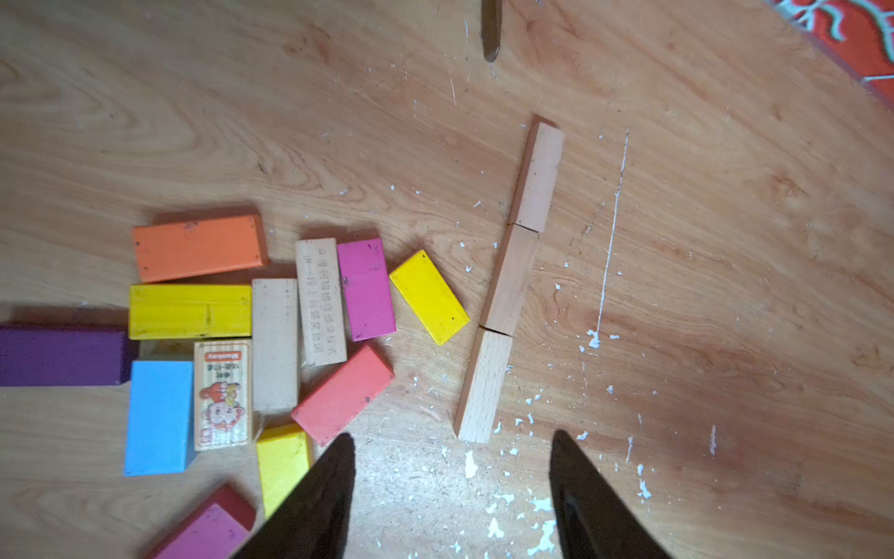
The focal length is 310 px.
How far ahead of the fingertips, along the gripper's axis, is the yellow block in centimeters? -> 12.4
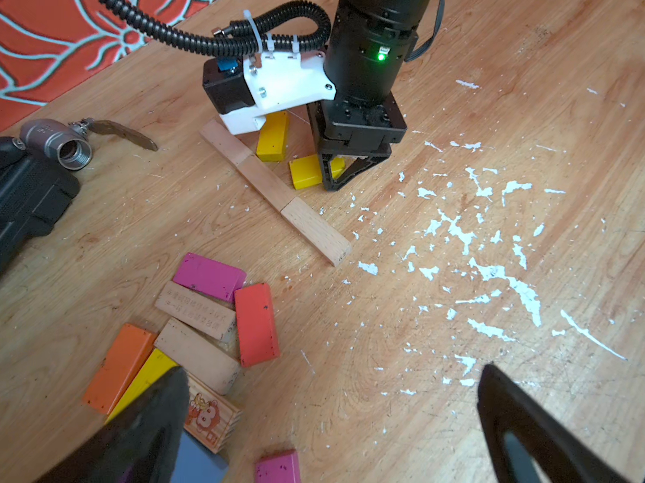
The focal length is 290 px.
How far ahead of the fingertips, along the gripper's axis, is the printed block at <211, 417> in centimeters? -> 7.1
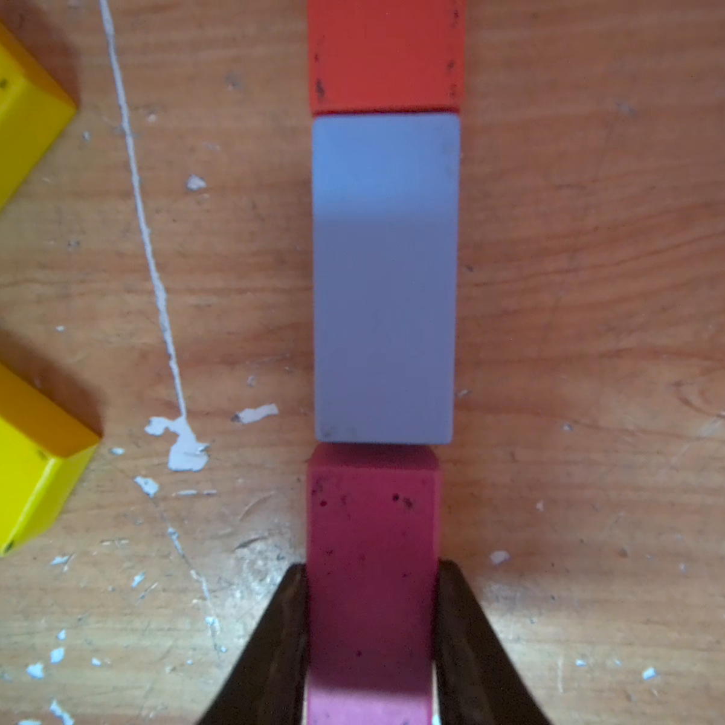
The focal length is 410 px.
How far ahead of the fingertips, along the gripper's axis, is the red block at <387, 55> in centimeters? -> 2.8
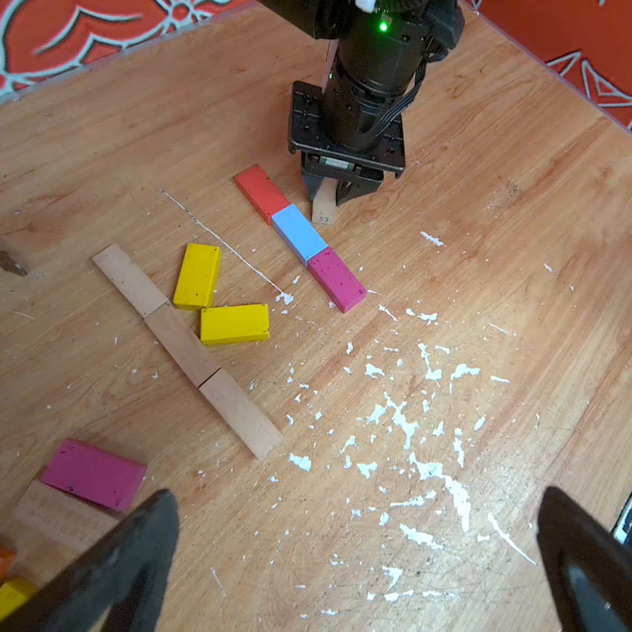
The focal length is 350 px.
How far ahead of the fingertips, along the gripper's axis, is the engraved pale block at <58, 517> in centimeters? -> 9.6
